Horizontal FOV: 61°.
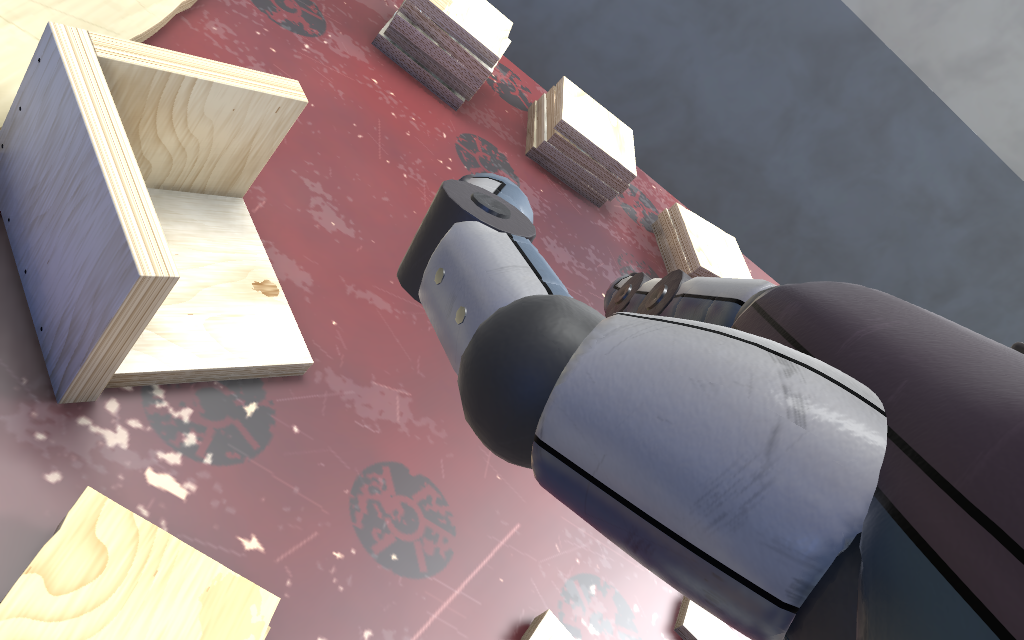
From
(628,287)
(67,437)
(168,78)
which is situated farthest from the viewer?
(168,78)

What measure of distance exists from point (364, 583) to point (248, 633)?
0.082m

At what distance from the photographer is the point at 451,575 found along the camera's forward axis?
443 millimetres

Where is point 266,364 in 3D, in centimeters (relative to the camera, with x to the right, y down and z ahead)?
(-12.1, 2.2, 43.2)

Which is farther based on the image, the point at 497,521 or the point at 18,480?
the point at 497,521

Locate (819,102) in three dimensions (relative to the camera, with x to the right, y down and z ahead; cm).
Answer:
(62.1, -44.0, 177.1)

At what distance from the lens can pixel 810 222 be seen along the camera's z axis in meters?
1.932

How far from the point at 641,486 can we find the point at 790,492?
0.013 metres

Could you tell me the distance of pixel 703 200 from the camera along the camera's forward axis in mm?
1935

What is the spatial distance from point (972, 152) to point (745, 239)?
1.581 ft

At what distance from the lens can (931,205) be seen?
6.137 ft

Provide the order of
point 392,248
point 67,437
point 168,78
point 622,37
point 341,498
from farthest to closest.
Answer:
point 622,37 > point 392,248 > point 341,498 > point 168,78 > point 67,437

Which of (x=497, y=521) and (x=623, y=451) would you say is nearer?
(x=623, y=451)

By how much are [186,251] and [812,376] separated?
0.414m

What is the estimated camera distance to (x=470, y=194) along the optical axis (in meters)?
0.116

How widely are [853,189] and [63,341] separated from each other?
1791mm

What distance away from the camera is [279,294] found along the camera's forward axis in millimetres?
468

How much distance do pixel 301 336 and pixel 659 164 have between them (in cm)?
154.1

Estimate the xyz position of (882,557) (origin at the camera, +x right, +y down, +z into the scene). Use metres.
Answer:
(0.028, 0.018, 0.065)

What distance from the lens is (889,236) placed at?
6.321 ft

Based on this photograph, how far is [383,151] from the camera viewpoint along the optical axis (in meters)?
0.644

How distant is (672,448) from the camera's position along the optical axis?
0.077 metres

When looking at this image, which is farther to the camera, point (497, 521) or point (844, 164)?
point (844, 164)
